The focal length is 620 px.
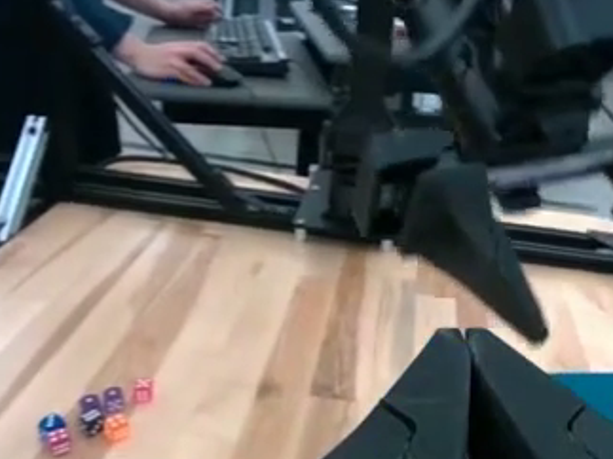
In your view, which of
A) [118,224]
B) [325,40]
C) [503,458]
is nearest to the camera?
[503,458]

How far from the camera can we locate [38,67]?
0.74m

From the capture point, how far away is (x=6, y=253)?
70.4 centimetres

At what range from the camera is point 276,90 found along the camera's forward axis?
109.6 cm

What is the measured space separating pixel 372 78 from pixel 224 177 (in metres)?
0.23

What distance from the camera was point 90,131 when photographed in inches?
32.80

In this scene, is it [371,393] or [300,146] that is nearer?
[371,393]

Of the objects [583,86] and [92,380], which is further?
[92,380]

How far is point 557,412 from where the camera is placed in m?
0.07

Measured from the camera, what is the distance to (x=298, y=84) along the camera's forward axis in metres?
1.14

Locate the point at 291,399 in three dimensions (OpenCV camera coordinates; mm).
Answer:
(-11, 142, 520)

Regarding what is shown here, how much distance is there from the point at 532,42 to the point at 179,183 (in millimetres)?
659

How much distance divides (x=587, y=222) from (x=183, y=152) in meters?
0.55

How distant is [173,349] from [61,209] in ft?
1.04

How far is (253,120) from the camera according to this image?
1.07 meters

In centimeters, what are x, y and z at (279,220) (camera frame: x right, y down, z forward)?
(-3.0, -1.0, 78.1)

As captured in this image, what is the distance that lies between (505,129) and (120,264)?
51.7 centimetres

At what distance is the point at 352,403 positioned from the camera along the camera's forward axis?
51.7 cm

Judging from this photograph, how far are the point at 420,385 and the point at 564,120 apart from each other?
0.23m

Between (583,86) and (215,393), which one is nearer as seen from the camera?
(583,86)

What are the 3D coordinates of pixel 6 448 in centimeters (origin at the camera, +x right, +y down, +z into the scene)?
(-20.9, 15.6, 46.8)

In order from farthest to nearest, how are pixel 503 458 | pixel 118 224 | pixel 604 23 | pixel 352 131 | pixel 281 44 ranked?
pixel 281 44
pixel 118 224
pixel 352 131
pixel 604 23
pixel 503 458

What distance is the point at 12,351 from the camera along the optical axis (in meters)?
0.56
